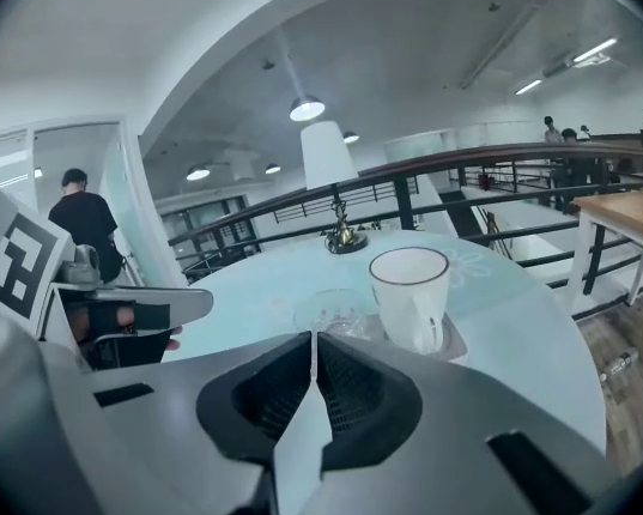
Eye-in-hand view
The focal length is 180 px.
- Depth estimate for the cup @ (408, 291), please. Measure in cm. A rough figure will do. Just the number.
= 14
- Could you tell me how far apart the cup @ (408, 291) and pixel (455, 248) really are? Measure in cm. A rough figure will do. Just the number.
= 34
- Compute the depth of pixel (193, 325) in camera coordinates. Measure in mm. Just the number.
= 359
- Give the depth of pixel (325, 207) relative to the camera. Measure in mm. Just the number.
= 6019
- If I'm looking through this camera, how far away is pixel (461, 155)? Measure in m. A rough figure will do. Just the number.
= 0.58
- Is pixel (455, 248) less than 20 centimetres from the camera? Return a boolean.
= False
